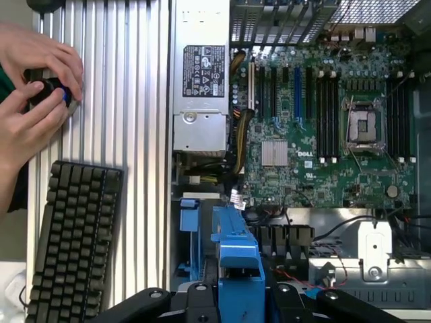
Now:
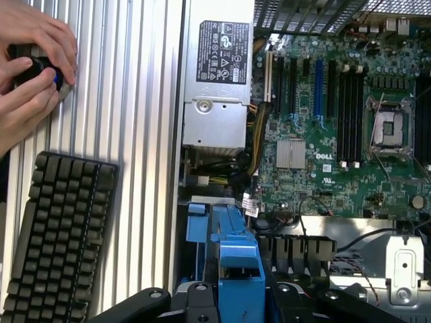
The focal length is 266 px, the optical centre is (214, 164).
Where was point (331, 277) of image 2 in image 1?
[311, 260]
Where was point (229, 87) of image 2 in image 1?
[210, 100]
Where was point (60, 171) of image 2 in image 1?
[72, 177]
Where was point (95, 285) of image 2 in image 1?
[107, 276]
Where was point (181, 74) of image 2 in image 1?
[169, 91]
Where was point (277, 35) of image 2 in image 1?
[259, 47]
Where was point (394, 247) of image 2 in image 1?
[365, 231]
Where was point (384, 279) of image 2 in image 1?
[357, 259]
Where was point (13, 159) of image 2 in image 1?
[31, 168]
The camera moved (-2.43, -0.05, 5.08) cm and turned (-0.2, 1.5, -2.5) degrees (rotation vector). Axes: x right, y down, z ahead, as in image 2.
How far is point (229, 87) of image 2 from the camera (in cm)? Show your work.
Match in image 1: (210, 100)
Lens distortion: small
Corrected for the turn = (210, 100) rotated by (0.2, -1.5, 2.5) degrees = (206, 99)
Parallax in x = 206 - 229 = -23 px
Pixels from centre = 206 - 214 = -8 px
Depth = (focal length × move right - pixels from centre × move ahead) / parallax = (266 × (-2.43) - (-8) × 5.08) / (-23) = (-646.38 - (-40.64)) / (-23) = -605.74 / (-23) = 26.3 cm
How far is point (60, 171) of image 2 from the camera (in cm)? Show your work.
Match in image 1: (72, 177)
Lens distortion: small
Corrected for the turn = (72, 177) rotated by (0.2, -1.5, 2.5) degrees = (63, 170)
Parallax in x = 63 - 60 = 3 px, too small to triangulate
Estimated depth ≈ 38.9 cm
